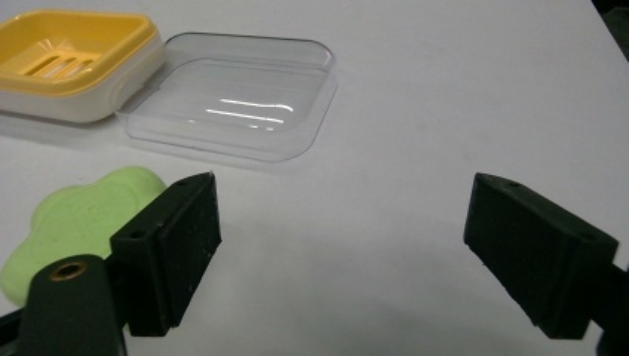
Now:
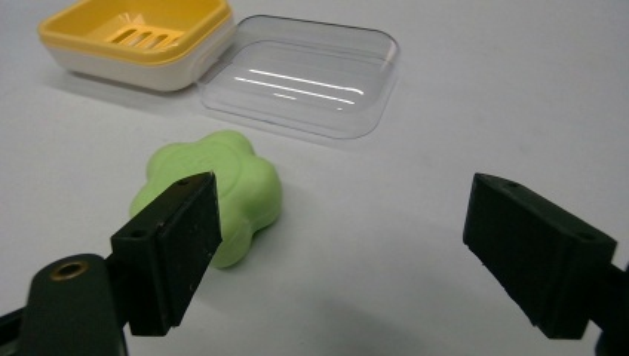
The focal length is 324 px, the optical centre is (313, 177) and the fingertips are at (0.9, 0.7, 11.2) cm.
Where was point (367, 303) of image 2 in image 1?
out of view
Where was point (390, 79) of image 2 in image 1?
[326, 91]
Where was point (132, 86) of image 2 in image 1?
[51, 119]
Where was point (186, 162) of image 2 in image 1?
[74, 210]
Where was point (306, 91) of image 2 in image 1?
[235, 112]
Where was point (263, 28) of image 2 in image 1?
[194, 46]
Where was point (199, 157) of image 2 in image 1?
[90, 203]
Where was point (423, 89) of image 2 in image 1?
[361, 99]
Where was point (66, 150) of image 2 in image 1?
out of view
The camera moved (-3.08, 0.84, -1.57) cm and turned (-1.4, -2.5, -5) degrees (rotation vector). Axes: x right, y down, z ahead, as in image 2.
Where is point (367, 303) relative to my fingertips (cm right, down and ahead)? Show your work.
In image 1: out of view, so can't triangulate
Estimated depth ≈ 13.5 cm
Right of the camera = (x − centre x) × depth / focal length = (367 − 313) × 13.5 / 324 = 2.2 cm
Down from the camera = (y − centre y) × depth / focal length = (303 − 177) × 13.5 / 324 = 5.2 cm
Offset = (right, down, depth) − fingertips = (2.2, 5.2, 13.5) − (0.9, 0.7, 11.2) = (1.3, 4.5, 2.3) cm
If I closed now, would that point be between the fingertips? no
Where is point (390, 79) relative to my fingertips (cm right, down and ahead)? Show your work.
In image 1: (326, 91)
Lens distortion: small
Corrected for the turn = (326, 91) rotated by (1.4, 2.5, 5) degrees = (348, 84)
Disparity in x = 348 − 390 = -42 px
Pixels from centre = 348 − 313 = 35 px
Depth = (focal length × move right − pixels from centre × move ahead) / disparity = (324 × (-3.08) − 35 × (-1.57)) / (-42) = (-997.92 − (-54.95)) / (-42) = -942.97 / (-42) = 22.5 cm
Right of the camera = (x − centre x) × depth / focal length = (390 − 313) × 22.5 / 324 = 5.3 cm
Down from the camera = (y − centre y) × depth / focal length = (79 − 177) × 22.5 / 324 = -6.8 cm
Offset = (right, down, depth) − fingertips = (5.3, -6.8, 22.5) − (0.9, 0.7, 11.2) = (4.4, -7.5, 11.3) cm
If I closed now, would that point be between the fingertips? no
